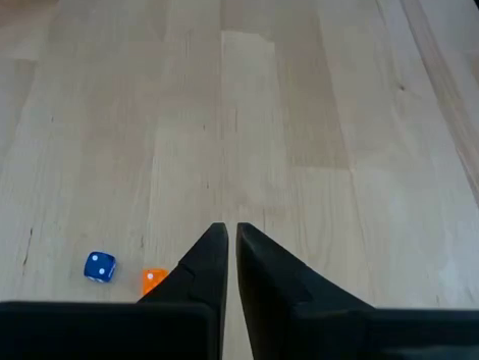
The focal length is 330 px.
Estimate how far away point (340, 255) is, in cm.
22.6
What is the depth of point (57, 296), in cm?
19.6
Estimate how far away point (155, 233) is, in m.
0.22
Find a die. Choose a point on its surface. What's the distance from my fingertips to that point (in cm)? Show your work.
Where the fingertips would meet: at (227, 236), depth ~ 11.0 cm
Die: at (102, 261), depth ~ 19.1 cm
Forward = object depth - fingertip depth = 19.1 - 11.0 = 8.1 cm
Right of the fingertips ~ -6.5 cm
Down from the fingertips ~ 2.9 cm
Total distance = sqrt(forward**2 + right**2 + down**2) = sqrt(8.1**2 + (-6.5)**2 + 2.9**2) = 10.8 cm
